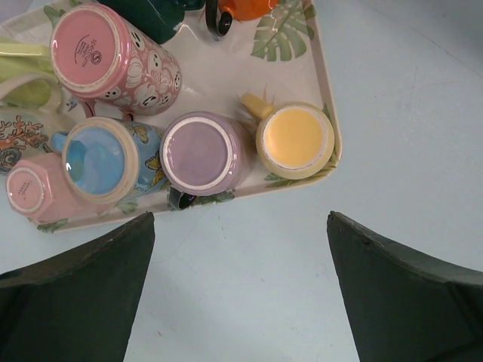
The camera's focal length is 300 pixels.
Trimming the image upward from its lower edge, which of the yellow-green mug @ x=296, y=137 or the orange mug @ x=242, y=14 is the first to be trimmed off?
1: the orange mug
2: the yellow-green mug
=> 2
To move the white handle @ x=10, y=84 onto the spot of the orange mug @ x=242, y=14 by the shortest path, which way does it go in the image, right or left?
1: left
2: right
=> 2
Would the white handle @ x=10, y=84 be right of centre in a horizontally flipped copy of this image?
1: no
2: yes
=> 2
